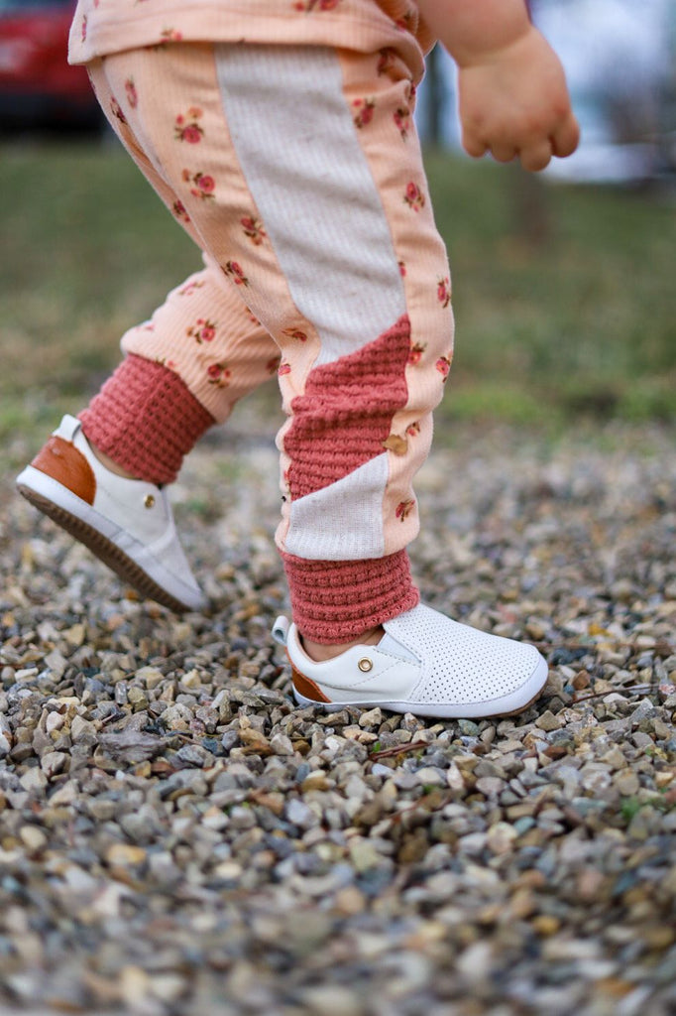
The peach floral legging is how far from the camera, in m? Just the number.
0.809
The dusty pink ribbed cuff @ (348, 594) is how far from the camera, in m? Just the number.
0.856
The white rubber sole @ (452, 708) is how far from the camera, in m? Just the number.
0.875
